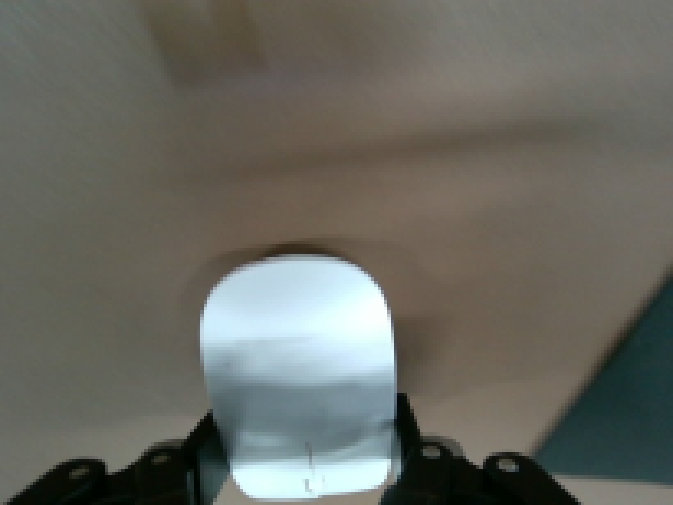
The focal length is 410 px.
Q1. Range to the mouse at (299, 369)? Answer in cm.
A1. 12.4 cm.

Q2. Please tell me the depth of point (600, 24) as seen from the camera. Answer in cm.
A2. 10.0 cm.

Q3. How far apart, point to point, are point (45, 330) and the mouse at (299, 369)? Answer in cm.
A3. 9.1 cm.

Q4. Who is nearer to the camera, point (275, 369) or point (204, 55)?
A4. Point (204, 55).

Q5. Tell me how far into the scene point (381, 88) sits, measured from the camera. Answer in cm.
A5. 10.5 cm.

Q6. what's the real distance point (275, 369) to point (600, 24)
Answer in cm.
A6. 12.6 cm.

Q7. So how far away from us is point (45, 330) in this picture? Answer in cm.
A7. 13.9 cm.

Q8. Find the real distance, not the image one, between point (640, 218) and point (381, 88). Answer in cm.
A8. 9.4 cm.

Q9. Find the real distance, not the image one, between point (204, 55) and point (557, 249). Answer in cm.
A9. 12.0 cm.

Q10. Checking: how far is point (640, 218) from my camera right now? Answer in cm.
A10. 12.9 cm.

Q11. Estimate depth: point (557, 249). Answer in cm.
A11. 13.4 cm.

